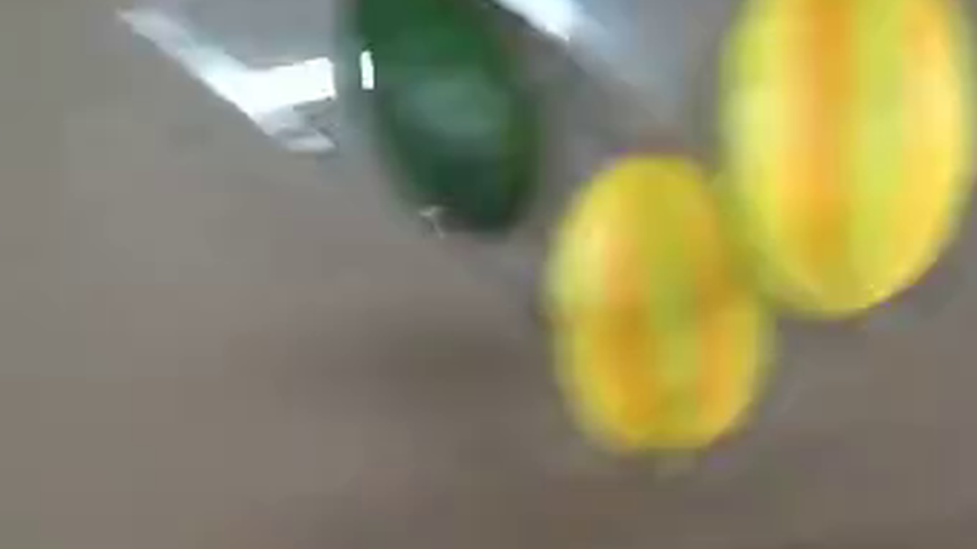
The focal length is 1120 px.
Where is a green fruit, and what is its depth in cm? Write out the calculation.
Location: (432, 61)
Edges: (372, 129), (517, 52)
Apparent size = √((517 − 372)² + (129 − 52)²) = 164 px
Real size ≈ 5.4 cm
Distance = focal length × real size ÷ apparent size = 1120 × 5.4 ÷ 164 = 36.9 cm
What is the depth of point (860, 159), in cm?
29.9
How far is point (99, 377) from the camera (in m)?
0.46
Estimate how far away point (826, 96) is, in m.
0.30
